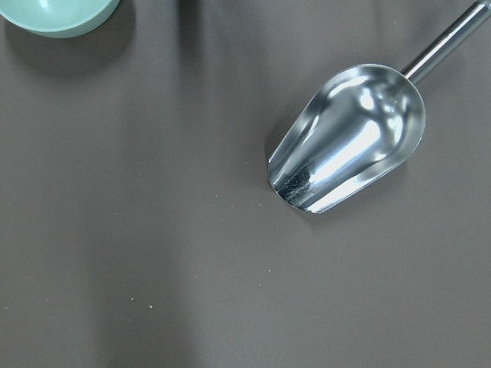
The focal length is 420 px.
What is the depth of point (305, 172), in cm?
38.9
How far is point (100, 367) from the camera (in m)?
0.398
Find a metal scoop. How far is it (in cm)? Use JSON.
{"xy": [360, 127], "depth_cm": 38.4}
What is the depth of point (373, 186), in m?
0.402
